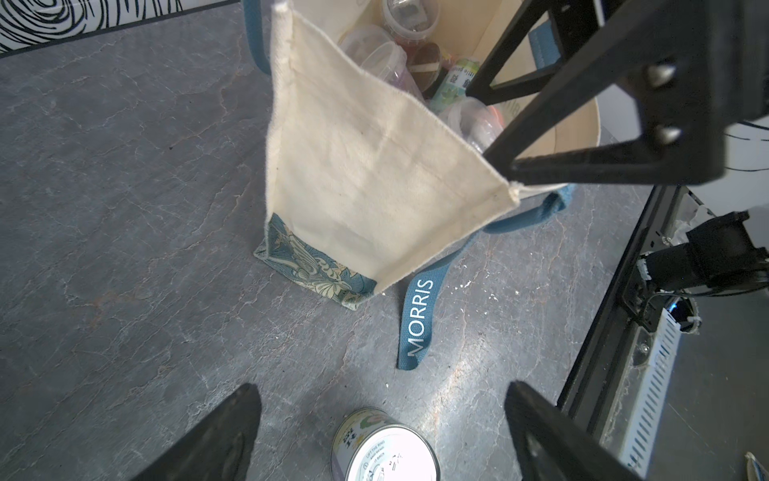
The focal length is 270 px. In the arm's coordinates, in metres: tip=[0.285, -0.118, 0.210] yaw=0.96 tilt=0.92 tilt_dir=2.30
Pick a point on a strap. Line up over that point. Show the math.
Strap: pixel (425, 284)
Where the gripper would land: (326, 379)
Offset right in the image ≈ 0.104 m
Offset up in the image ≈ 0.091 m
Image right, in the arm's axes = (cos(yaw), sin(yaw)) = (cos(0.96), sin(0.96)) = (0.574, 0.819)
Image up, in the arm's axes = (-sin(yaw), cos(yaw)) = (-0.819, 0.574)
Move = offset right × image right + offset up × image up = 0.104 × (0.574, 0.819) + 0.091 × (-0.819, 0.574) = (-0.015, 0.137) m
Target = tip + move = (0.285, -0.118) + (-0.015, 0.137) = (0.270, 0.019) m
Distance to move = √((-0.015)² + 0.137²) = 0.138 m
Lined up before the move (within 0.02 m)? 0.138 ≥ 0.02, so no
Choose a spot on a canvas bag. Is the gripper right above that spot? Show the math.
Canvas bag: pixel (380, 189)
Where the gripper would land: (326, 379)
Offset right in the image ≈ 0.005 m
Offset up in the image ≈ 0.095 m
Image right, in the arm's axes = (cos(yaw), sin(yaw)) = (cos(0.96), sin(0.96)) = (0.574, 0.819)
Image up, in the arm's axes = (-sin(yaw), cos(yaw)) = (-0.819, 0.574)
Move = offset right × image right + offset up × image up = 0.005 × (0.574, 0.819) + 0.095 × (-0.819, 0.574) = (-0.075, 0.059) m
Target = tip + move = (0.285, -0.118) + (-0.075, 0.059) = (0.210, -0.059) m
Distance to move = √((-0.075)² + 0.059²) = 0.095 m
Lined up (within 0.02 m)? 0.095 ≥ 0.02, so no
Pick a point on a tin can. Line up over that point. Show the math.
Tin can: pixel (380, 449)
Where the gripper would land: (326, 379)
Offset right in the image ≈ 0.036 m
Offset up in the image ≈ -0.043 m
Image right, in the arm's axes = (cos(yaw), sin(yaw)) = (cos(0.96), sin(0.96)) = (0.574, 0.819)
Image up, in the arm's axes = (-sin(yaw), cos(yaw)) = (-0.819, 0.574)
Move = offset right × image right + offset up × image up = 0.036 × (0.574, 0.819) + (-0.043) × (-0.819, 0.574) = (0.056, 0.005) m
Target = tip + move = (0.285, -0.118) + (0.056, 0.005) = (0.341, -0.113) m
Distance to move = √(0.056² + 0.005²) = 0.056 m
Lined up before the move (within 0.02 m)? 0.056 ≥ 0.02, so no
